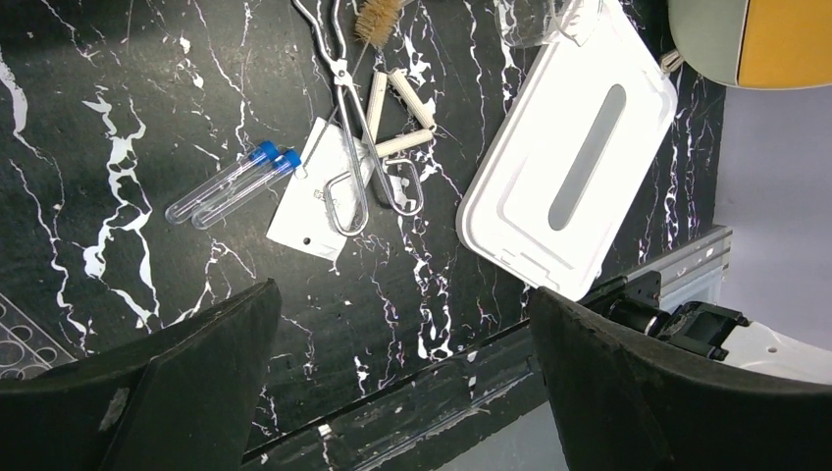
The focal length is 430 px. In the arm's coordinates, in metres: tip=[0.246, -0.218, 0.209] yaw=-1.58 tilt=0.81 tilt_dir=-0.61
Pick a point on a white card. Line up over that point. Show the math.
White card: pixel (301, 230)
Spot straight below the gripper: (268, 210)
Offset right in the picture ≈ 0.023 m
Offset up in the picture ≈ -0.017 m
Picture right, in the arm's axes = (cos(yaw), sin(yaw)) = (cos(-1.58), sin(-1.58)) = (-0.009, -1.000)
Picture up, in the arm's axes = (-sin(yaw), cos(yaw)) = (1.000, -0.009)
Move = offset right * picture right + offset up * picture up = 0.023 * (-0.009, -1.000) + (-0.017) * (1.000, -0.009) = (-0.017, -0.023) m
Target = tip + move = (0.246, -0.218) + (-0.017, -0.023) = (0.229, -0.241) m
Distance to move = sqrt((-0.017)^2 + (-0.023)^2) = 0.029 m
Lined up before moving (within 0.02 m)? 0.029 >= 0.02, so no
